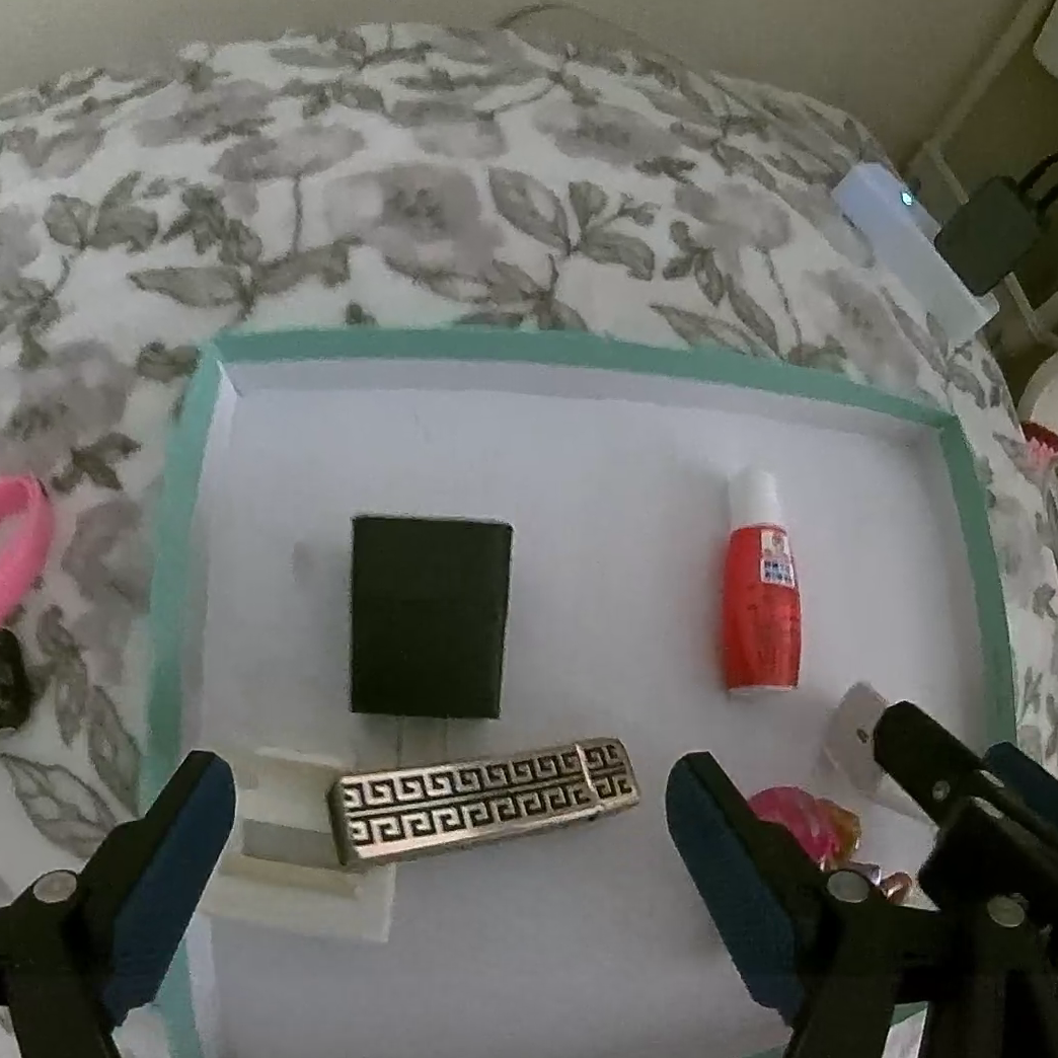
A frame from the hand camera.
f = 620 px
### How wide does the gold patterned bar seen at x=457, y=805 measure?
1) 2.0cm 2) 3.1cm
1

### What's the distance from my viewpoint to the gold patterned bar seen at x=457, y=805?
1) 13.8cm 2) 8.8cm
1

